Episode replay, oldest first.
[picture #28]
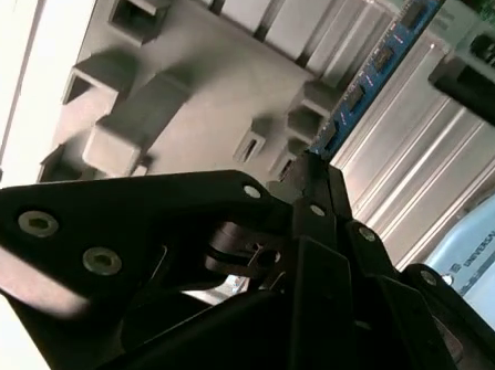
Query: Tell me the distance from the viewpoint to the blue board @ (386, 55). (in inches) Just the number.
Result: 6.2
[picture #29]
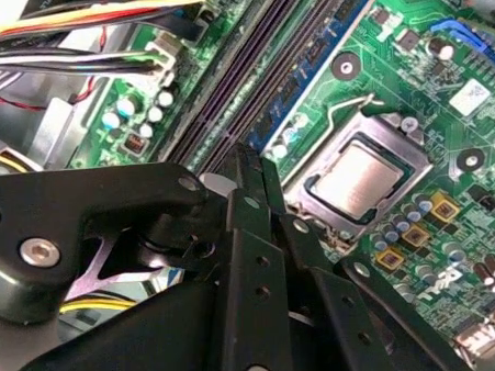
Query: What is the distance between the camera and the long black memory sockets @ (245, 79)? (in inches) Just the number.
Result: 7.3
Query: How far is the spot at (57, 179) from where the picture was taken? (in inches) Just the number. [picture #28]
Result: 16.7
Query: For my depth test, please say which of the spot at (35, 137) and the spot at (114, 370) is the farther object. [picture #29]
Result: spot at (35, 137)
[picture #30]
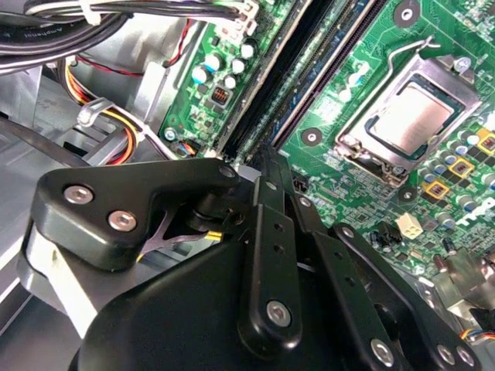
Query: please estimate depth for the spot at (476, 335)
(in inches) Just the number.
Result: 7.7
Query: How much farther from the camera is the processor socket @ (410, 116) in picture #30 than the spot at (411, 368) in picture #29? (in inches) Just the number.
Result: 2.4
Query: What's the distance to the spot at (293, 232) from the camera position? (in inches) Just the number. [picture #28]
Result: 4.2
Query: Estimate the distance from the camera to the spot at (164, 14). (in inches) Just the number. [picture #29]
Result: 5.5
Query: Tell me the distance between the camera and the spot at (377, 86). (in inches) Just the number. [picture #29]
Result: 7.5
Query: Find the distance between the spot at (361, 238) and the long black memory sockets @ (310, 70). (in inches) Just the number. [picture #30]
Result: 3.5
